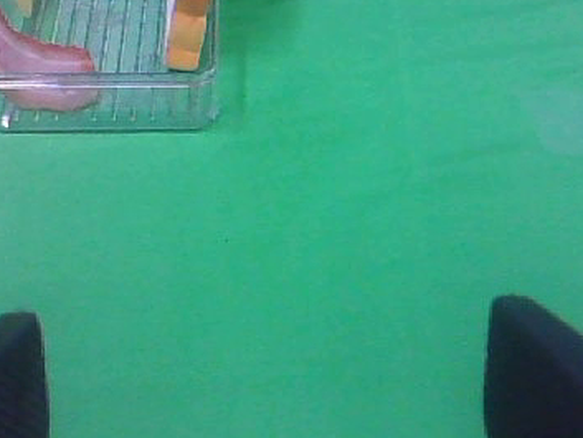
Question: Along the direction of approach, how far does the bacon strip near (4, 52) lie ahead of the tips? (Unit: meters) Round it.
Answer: approx. 0.34m

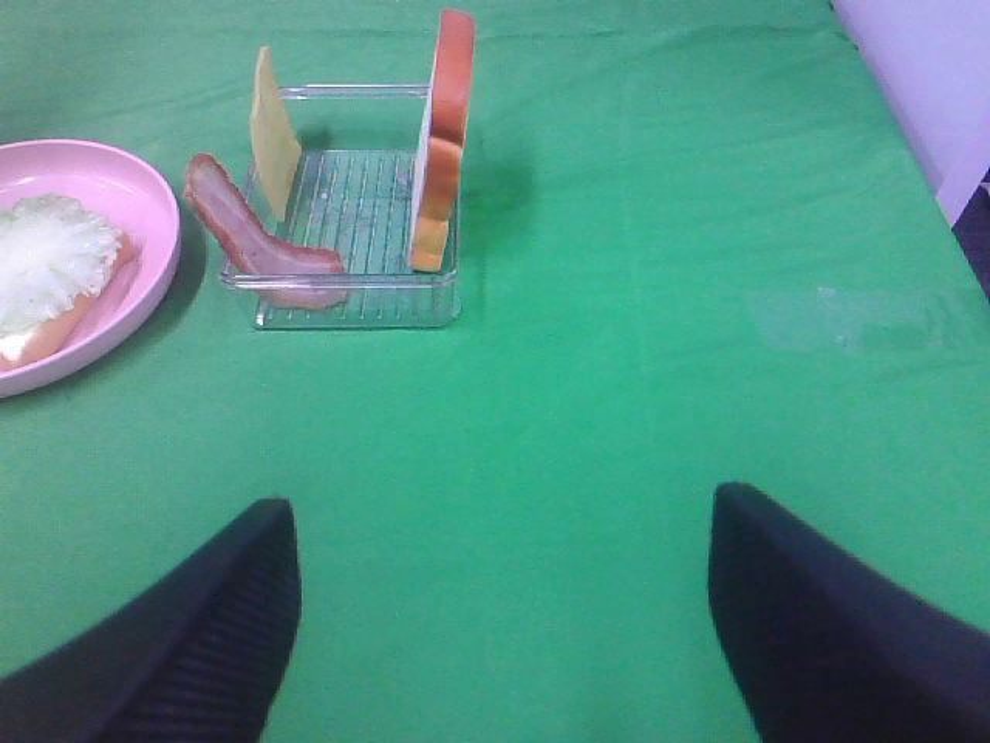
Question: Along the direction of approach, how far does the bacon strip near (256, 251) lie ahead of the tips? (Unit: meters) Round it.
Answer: approx. 0.34m

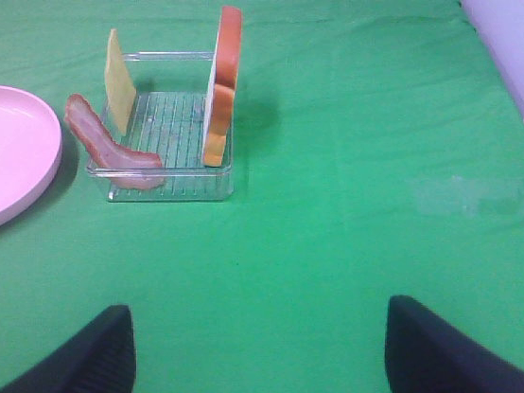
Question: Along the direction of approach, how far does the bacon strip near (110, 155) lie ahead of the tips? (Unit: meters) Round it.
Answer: approx. 0.34m

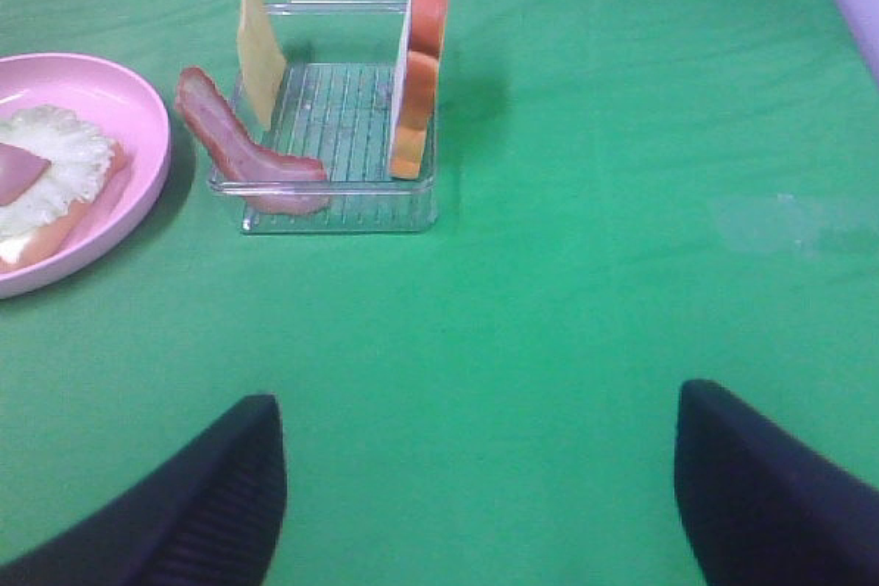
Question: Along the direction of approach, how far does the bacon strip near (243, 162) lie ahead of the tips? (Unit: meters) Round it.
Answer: approx. 0.34m

